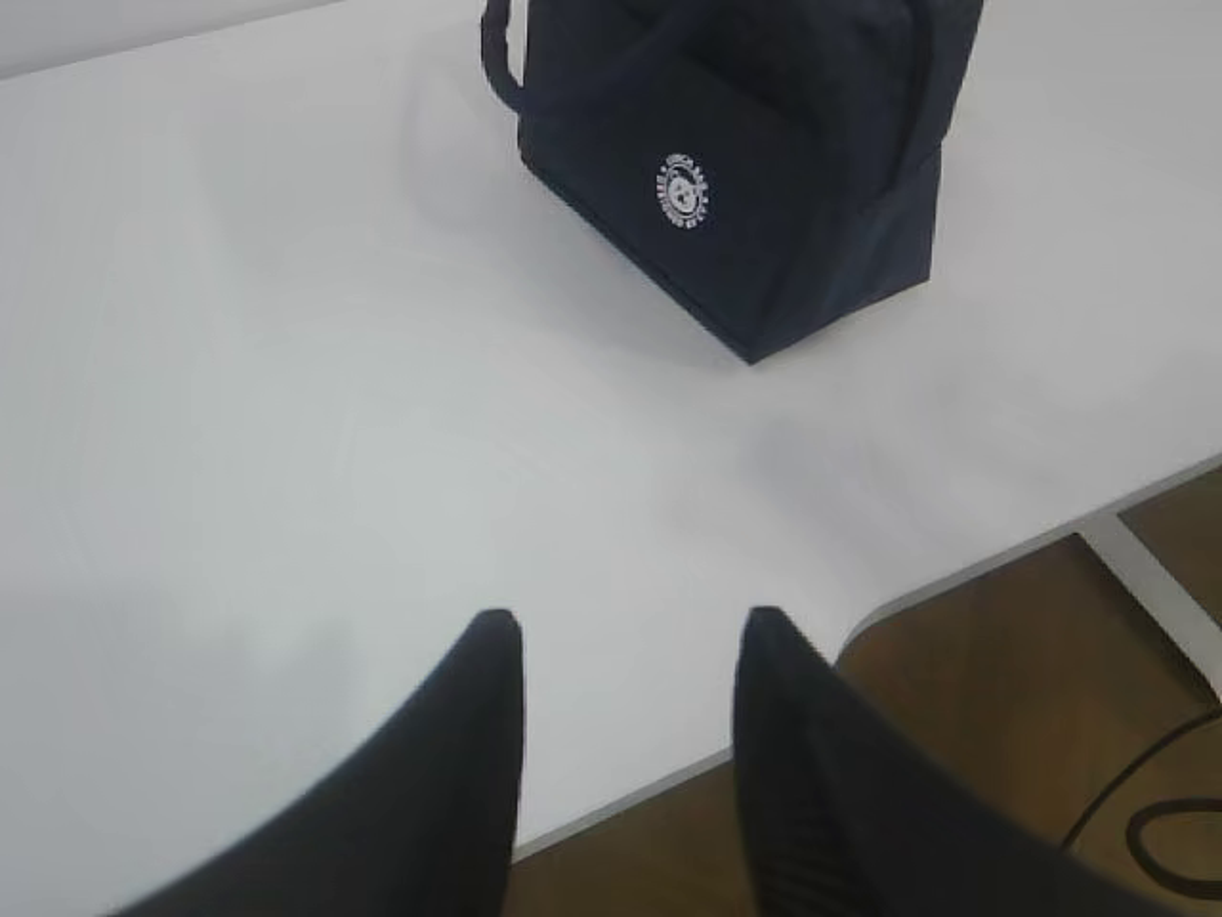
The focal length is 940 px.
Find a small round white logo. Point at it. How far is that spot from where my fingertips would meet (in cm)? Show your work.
Where the fingertips would meet: at (632, 705), depth: about 12.0 cm
Small round white logo: at (682, 191), depth: about 43.9 cm
Ahead = object depth - fingertip depth = 43.9 - 12.0 = 31.9 cm
Right of the fingertips: about 3.1 cm
Down from the fingertips: about -14.5 cm
Distance = sqrt(ahead^2 + right^2 + down^2) = sqrt(31.9^2 + 3.1^2 + (-14.5)^2) = 35.2 cm
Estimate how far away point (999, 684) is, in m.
1.128
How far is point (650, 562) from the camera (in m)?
0.402
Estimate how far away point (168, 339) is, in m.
0.487
